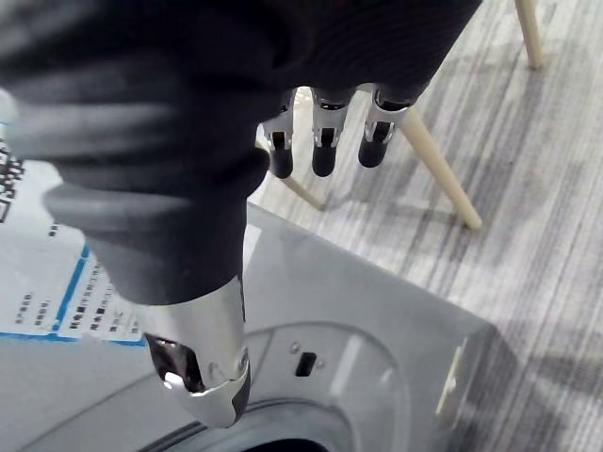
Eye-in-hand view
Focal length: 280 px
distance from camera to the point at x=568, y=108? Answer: about 49.7 centimeters
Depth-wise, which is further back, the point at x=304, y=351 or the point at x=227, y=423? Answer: the point at x=304, y=351
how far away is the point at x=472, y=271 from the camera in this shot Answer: about 52.0 centimeters
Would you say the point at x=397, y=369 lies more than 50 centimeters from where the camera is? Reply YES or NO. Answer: NO
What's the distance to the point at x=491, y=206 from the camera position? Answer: about 53.3 centimeters
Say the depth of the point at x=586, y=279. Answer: about 41.5 centimeters
